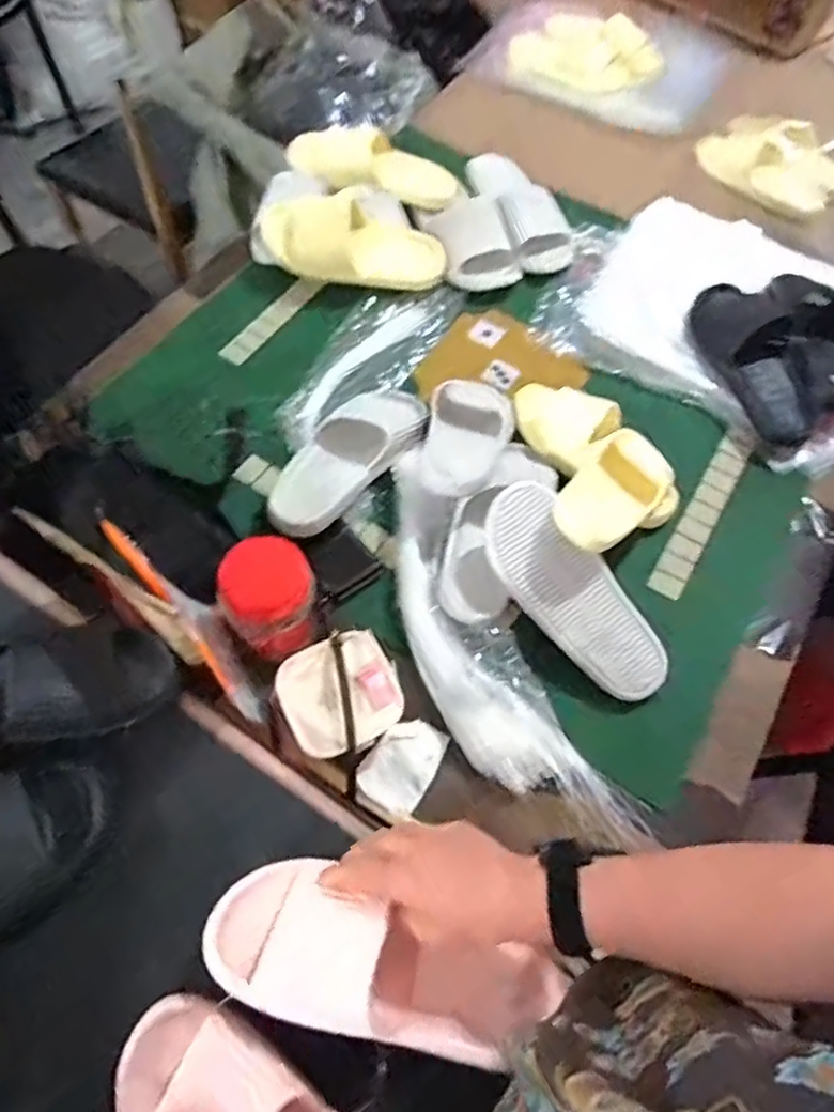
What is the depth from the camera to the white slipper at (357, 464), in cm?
86.1
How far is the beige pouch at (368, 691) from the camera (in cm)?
69.1
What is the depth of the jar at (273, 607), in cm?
70.8
